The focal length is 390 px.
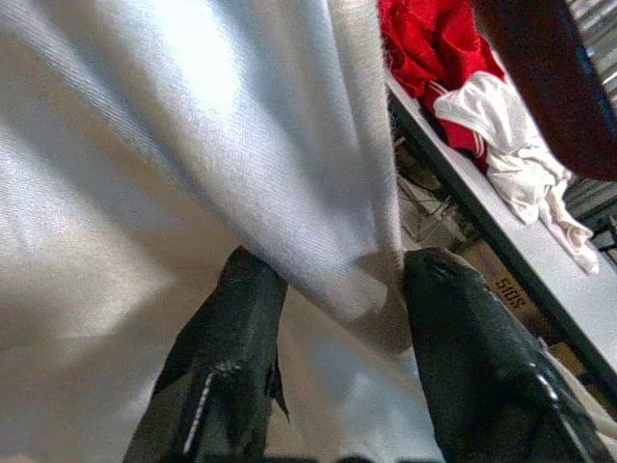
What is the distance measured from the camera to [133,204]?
9.8 cm

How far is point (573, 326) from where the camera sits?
1.651 ft

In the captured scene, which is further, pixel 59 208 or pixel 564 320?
pixel 564 320

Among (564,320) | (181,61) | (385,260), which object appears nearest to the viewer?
(181,61)

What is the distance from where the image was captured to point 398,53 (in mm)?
572

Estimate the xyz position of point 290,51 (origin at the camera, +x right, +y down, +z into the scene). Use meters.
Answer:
(-0.004, -0.032, 0.067)

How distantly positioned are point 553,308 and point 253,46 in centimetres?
56.3

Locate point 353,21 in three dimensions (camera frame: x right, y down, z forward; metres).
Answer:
(0.006, -0.034, 0.062)

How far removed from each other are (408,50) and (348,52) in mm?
594

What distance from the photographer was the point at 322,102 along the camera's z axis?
0.069 m

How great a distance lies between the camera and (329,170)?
0.076 m

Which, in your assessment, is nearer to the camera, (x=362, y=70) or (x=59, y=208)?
(x=362, y=70)

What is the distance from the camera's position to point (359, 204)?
0.263 ft

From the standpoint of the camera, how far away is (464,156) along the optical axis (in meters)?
0.605

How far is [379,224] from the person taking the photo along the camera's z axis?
0.084 m

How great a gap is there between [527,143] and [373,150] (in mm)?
627

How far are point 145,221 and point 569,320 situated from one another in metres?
0.562

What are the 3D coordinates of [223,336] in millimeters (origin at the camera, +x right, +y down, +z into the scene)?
(-15, 17, 64)

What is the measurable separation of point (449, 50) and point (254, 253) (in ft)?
2.050

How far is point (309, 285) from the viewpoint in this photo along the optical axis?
0.083 metres

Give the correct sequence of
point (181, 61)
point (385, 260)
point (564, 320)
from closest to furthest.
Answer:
point (181, 61), point (385, 260), point (564, 320)

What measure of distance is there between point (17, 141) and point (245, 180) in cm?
5.4

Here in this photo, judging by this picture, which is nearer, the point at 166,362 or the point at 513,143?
the point at 166,362
